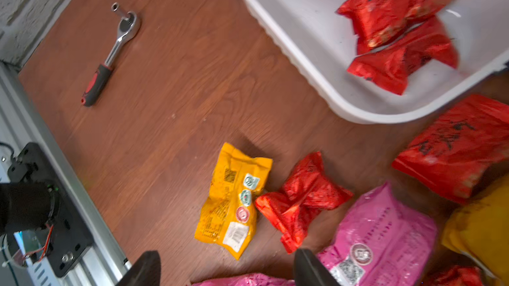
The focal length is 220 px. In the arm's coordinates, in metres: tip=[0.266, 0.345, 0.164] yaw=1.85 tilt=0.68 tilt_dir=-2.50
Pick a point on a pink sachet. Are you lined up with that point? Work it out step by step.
Pink sachet: at (377, 245)
Spot straight below the gripper: (266, 216)
Error right in the image ≈ 0.091 m
Error up in the image ≈ -0.015 m
Image right, in the arm's axes = (cos(yaw), sin(yaw)) = (cos(1.85), sin(1.85)) = (-0.276, 0.961)
Image up, in the arm's axes = (-sin(yaw), cos(yaw)) = (-0.961, -0.276)
Move = error right × image right + error up × image up = 0.091 × (-0.276, 0.961) + (-0.015) × (-0.961, -0.276) = (-0.011, 0.092) m
New position = tip + move = (0.266, 0.345) + (-0.011, 0.092) = (0.255, 0.437) m
Length of the move = √((-0.011)² + 0.092²) = 0.093 m
Lined up (within 0.02 m)? 0.093 ≥ 0.02, so no
